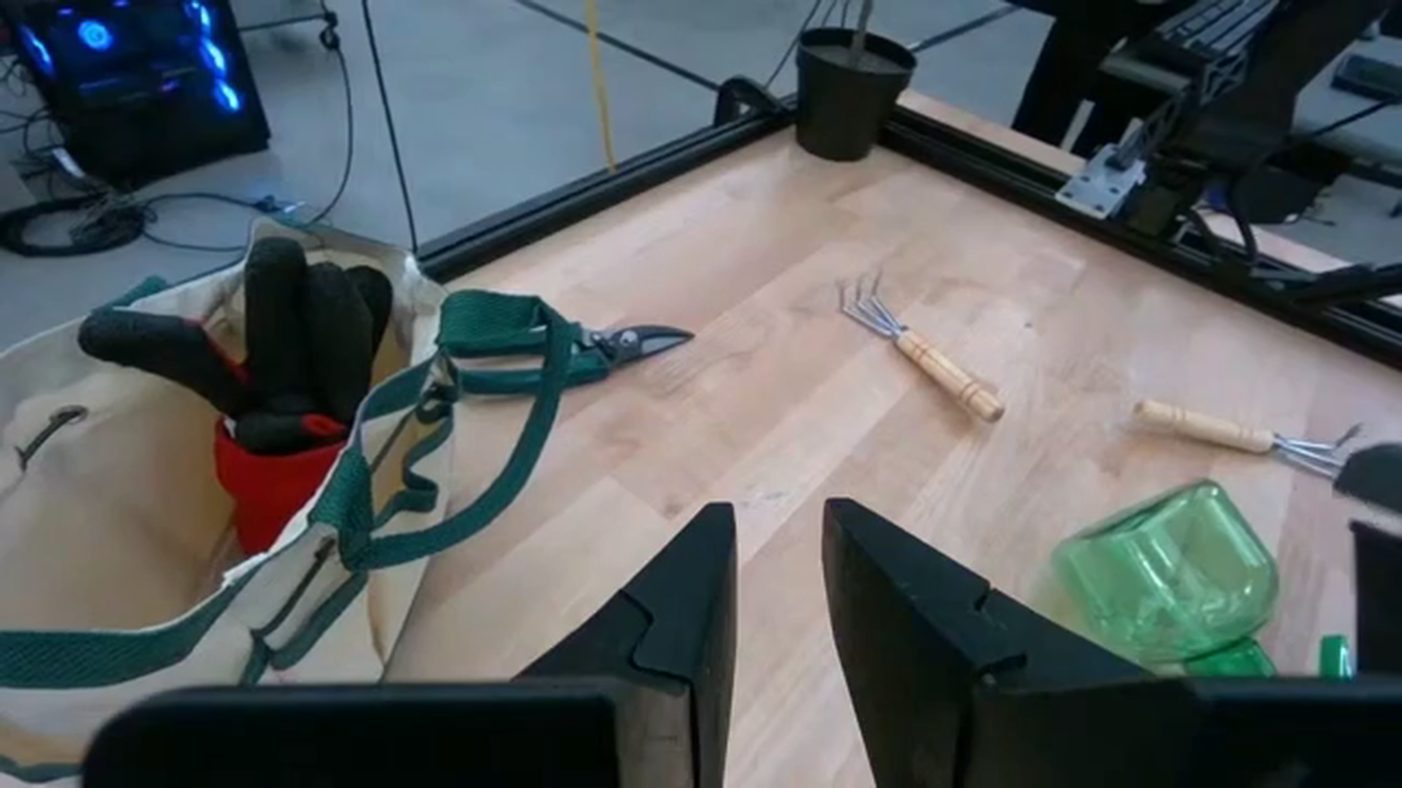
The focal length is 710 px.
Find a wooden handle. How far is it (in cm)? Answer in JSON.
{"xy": [956, 381], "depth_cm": 48.7}
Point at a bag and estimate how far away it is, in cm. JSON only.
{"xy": [119, 578], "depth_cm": 28.0}
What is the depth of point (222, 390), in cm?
27.4
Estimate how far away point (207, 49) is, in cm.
205.3
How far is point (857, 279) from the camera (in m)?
0.59
